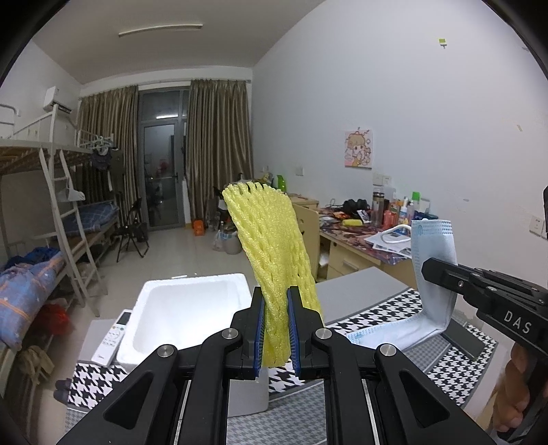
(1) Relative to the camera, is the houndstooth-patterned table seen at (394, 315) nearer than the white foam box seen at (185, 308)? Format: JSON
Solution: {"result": false}
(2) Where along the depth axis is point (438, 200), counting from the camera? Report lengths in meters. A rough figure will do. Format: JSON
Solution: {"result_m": 0.96}
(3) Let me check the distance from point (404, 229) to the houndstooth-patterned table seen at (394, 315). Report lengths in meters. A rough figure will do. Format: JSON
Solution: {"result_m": 0.86}
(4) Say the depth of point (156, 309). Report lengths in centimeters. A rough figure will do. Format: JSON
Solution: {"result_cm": 28}
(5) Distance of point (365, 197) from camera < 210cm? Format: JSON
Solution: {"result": true}
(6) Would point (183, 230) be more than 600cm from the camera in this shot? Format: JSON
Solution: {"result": false}
